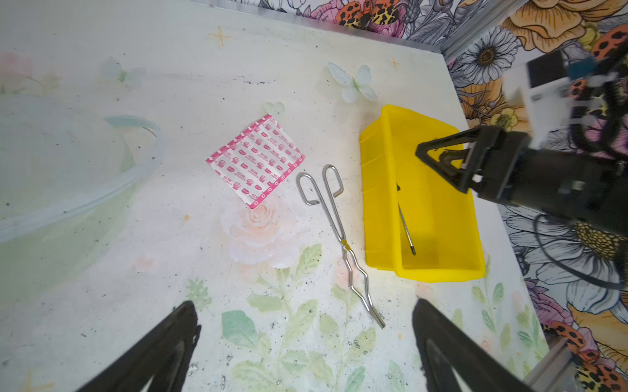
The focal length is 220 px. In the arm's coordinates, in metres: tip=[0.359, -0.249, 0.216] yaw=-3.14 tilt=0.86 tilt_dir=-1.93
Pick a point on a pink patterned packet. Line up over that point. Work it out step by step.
Pink patterned packet: at (260, 157)
Going straight down, the gripper lands at: (242, 285)
Gap right in the image ≈ 0.011 m
Gap up in the image ≈ 0.162 m
Image right, in the arm's axes = (cos(yaw), sin(yaw)) = (cos(-3.14), sin(-3.14)) = (-1.000, -0.002)
Image up, in the arm's axes = (-sin(yaw), cos(yaw)) = (0.002, -1.000)
Move = gap right × image right + gap up × image up = 0.011 × (-1.000, -0.002) + 0.162 × (0.002, -1.000) = (-0.011, -0.162) m
New position = tip + move = (0.359, -0.249) + (-0.011, -0.162) = (0.348, -0.411) m
Distance to move = √((-0.011)² + (-0.162)²) = 0.162 m
Lined up before moving (within 0.02 m)? 0.162 ≥ 0.02, so no
